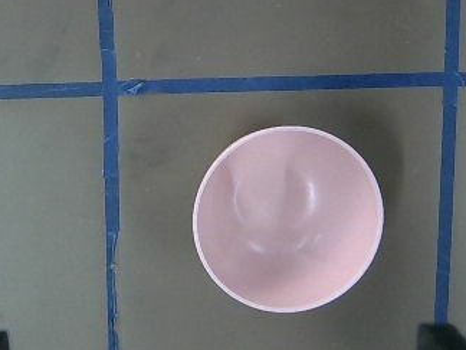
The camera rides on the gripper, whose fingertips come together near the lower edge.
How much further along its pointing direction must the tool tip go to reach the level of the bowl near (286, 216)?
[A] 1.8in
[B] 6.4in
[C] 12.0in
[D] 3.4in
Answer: [C] 12.0in
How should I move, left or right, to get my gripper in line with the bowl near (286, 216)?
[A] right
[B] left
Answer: [A] right
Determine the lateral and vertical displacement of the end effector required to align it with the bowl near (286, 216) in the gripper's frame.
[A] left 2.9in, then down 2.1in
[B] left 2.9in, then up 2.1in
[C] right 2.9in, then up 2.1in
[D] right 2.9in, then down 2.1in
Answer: [D] right 2.9in, then down 2.1in
